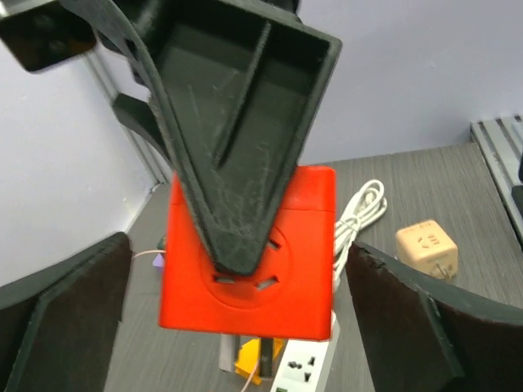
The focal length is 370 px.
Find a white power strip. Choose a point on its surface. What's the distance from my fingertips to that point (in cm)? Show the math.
Where the fingertips would meet: pixel (240, 249), depth ≈ 14.9 cm
White power strip: pixel (306, 360), depth ≈ 42.2 cm
Forward = object depth - fingertip depth = 42.2 - 14.9 = 27.3 cm
Right of the fingertips ≈ 7.1 cm
Down from the fingertips ≈ 16.2 cm
Total distance = √(forward² + right² + down²) = √(27.3² + 7.1² + 16.2²) = 32.5 cm
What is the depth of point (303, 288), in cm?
11.8
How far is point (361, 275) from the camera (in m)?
0.132
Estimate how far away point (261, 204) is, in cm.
11.6
